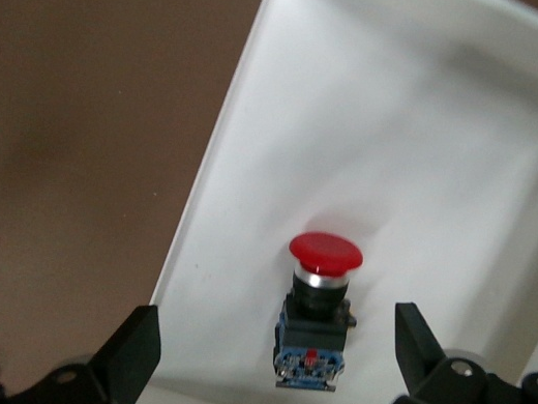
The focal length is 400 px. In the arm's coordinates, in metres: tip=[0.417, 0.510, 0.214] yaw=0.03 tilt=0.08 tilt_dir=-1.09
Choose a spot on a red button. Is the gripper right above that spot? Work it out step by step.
Red button: pixel (327, 255)
Going straight down, the gripper lands at: (279, 236)
Gap right in the image ≈ 0.028 m
Gap up in the image ≈ -0.007 m
Image right, in the arm's axes = (cos(yaw), sin(yaw)) = (cos(0.03), sin(0.03)) = (1.000, 0.030)
Image up, in the arm's axes = (-sin(yaw), cos(yaw)) = (-0.030, 1.000)
Move = gap right * image right + gap up * image up = 0.028 * (1.000, 0.030) + (-0.007) * (-0.030, 1.000) = (0.028, -0.006) m
Target = tip + move = (0.417, 0.510) + (0.028, -0.006) = (0.445, 0.504) m
Distance to move = sqrt(0.028^2 + (-0.006)^2) = 0.029 m
Lined up (within 0.02 m)? 0.029 >= 0.02, so no
